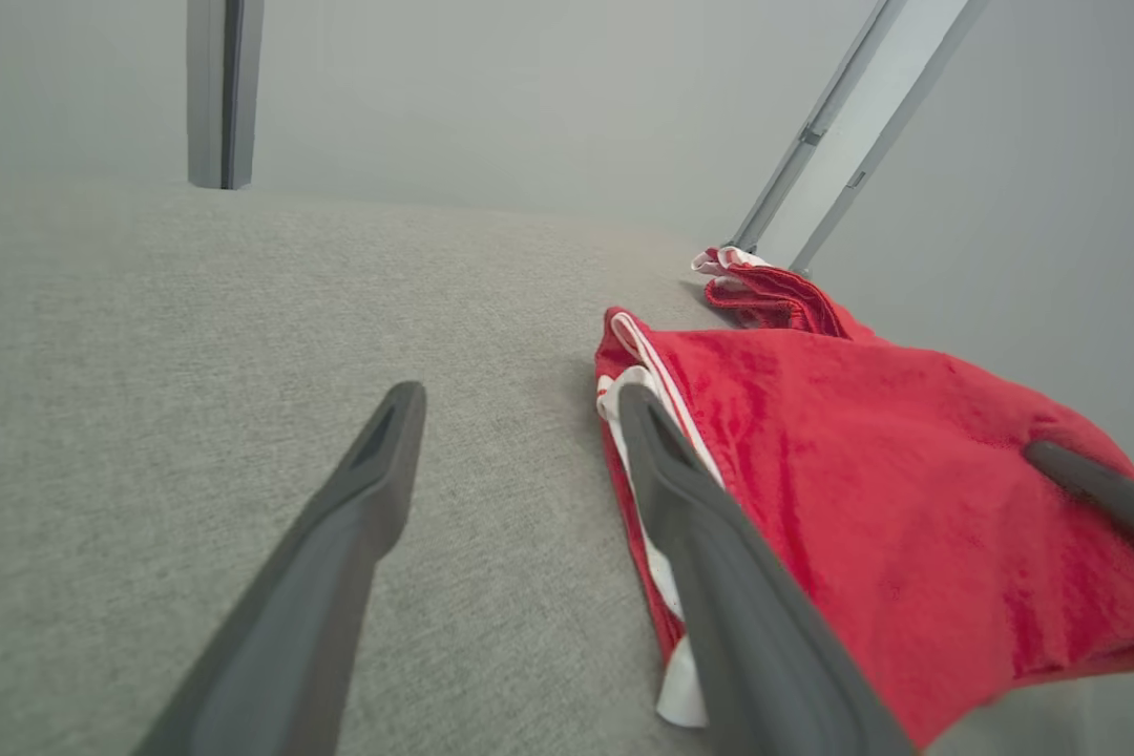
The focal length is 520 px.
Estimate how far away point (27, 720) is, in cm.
9.9
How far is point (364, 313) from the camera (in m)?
0.237
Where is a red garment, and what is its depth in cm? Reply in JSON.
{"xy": [985, 594], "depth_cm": 17.4}
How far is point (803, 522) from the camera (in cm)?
18.2
